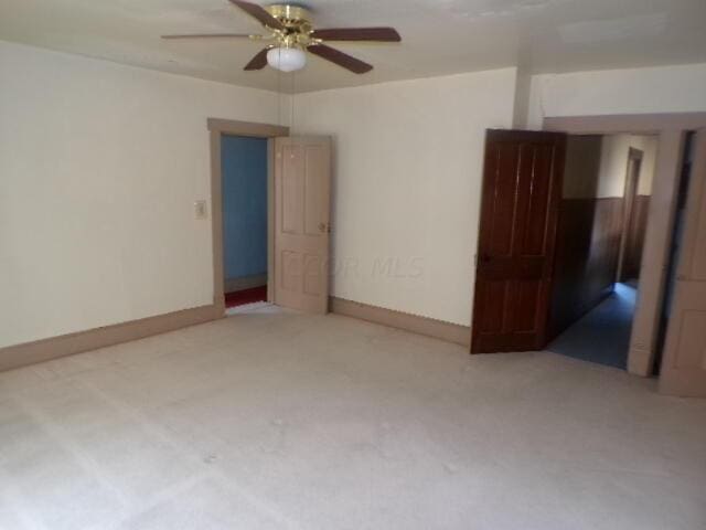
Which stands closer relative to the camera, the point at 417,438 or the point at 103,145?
the point at 417,438

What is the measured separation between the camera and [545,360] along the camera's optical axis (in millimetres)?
4246

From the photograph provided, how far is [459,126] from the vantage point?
437cm

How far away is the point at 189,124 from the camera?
15.3 feet

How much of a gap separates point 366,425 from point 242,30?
2.67 m

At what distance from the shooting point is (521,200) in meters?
4.16

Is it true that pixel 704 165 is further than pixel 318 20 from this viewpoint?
Yes

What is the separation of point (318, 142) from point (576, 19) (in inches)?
118

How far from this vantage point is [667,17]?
2613 mm

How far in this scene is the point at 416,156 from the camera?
468 centimetres

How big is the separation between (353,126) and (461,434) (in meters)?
3.41

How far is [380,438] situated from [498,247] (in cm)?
210

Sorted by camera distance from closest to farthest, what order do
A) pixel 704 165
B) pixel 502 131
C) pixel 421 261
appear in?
pixel 704 165 → pixel 502 131 → pixel 421 261

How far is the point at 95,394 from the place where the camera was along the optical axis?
11.0 feet

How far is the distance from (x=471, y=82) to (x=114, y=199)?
3342 millimetres

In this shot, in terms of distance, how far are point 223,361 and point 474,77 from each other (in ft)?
10.8

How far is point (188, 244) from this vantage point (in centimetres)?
485

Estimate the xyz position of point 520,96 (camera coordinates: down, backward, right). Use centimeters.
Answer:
(-146, -411, 145)

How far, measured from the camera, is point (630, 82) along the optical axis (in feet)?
12.5

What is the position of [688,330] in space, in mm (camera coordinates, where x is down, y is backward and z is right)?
(486, -3521, 2489)

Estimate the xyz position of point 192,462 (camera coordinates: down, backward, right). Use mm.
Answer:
(1087, -2623, -886)

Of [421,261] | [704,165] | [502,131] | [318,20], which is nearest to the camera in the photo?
[318,20]
